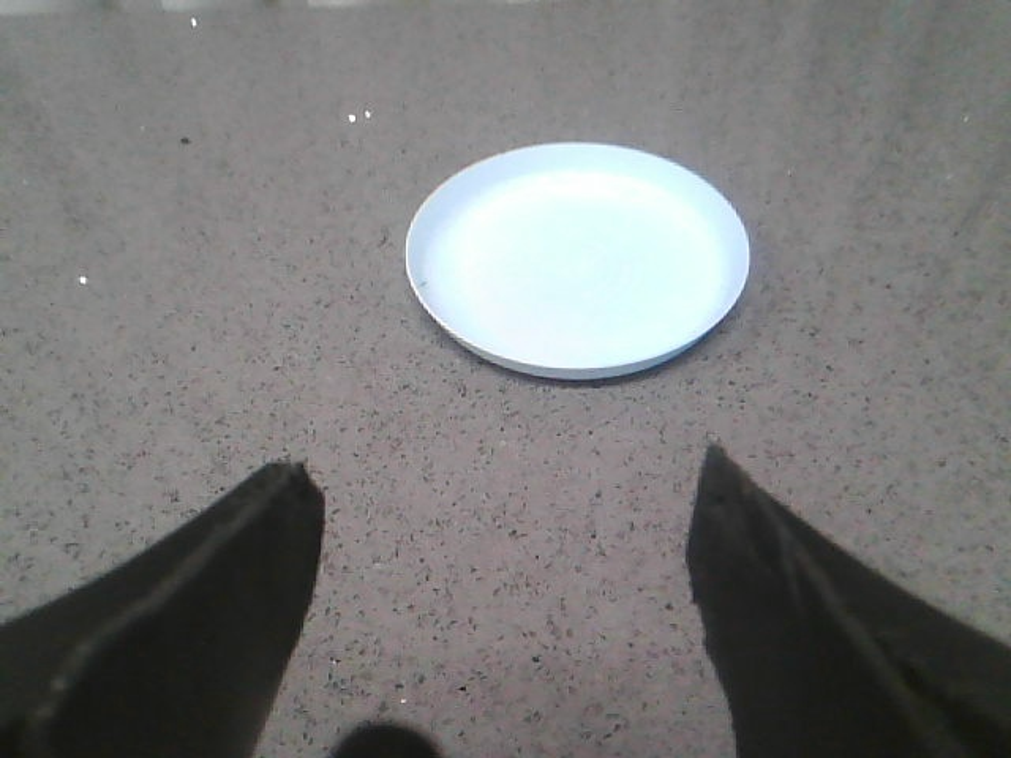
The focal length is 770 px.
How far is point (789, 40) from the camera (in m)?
0.59
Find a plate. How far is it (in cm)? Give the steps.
Position in the image: (571, 259)
Endpoints: (406, 261), (747, 261)
Span in the image = 747 - 406 = 341 px
Physical span ≈ 17.9 cm
Distance = focal length * physical span / span in the image = 770 * 17.9 / 341 = 40.4 cm
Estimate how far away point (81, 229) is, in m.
0.47
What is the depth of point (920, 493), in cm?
32.9
